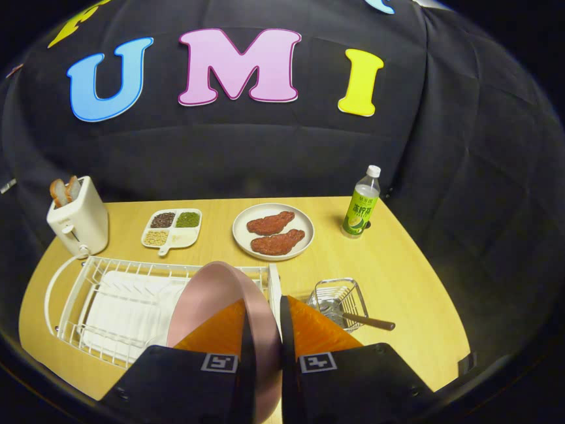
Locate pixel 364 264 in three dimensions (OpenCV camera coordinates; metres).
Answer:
(0.192, 0.139, 0.462)

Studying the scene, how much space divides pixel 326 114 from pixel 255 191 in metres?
0.389

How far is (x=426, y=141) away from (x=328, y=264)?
76.7cm

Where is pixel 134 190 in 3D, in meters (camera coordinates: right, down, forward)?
(-0.508, -0.086, 0.610)

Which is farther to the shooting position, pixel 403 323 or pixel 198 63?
pixel 198 63

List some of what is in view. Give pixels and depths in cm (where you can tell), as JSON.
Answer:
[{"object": "pink plate", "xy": [213, 293]}, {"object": "green-labelled bottle", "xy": [362, 204], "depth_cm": 46.9}, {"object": "small wire basket", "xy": [341, 298]}, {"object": "white wire dish rack", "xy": [108, 308]}, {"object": "white toaster", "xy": [78, 219]}]

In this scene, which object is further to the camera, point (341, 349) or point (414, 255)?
point (414, 255)

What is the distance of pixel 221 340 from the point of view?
83 mm

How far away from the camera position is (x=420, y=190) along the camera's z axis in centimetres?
83.2

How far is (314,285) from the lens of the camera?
1.342 ft

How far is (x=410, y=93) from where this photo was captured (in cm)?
61.9

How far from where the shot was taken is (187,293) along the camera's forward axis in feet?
0.703

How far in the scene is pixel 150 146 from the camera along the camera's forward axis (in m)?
0.535

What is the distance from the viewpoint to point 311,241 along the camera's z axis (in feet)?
1.731

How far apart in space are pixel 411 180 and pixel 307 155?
0.549 meters

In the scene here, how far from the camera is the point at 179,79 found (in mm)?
430

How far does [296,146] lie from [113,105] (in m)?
0.614

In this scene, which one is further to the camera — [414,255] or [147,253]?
[414,255]
